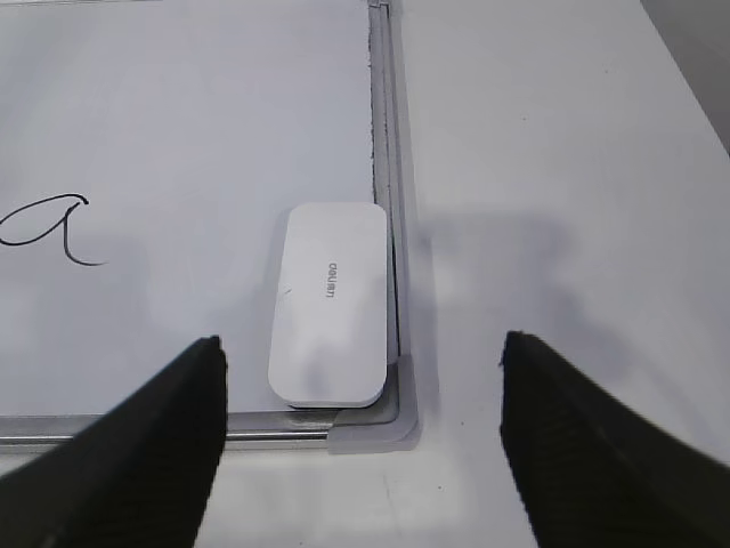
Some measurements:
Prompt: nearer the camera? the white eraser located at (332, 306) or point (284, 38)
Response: the white eraser located at (332, 306)

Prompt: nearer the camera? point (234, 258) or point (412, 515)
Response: point (412, 515)

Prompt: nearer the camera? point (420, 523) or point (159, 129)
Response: point (420, 523)

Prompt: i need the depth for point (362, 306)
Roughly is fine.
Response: ~12 in

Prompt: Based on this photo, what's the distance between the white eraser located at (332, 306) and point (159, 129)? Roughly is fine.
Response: ~9 in

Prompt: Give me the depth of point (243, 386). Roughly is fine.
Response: ~12 in

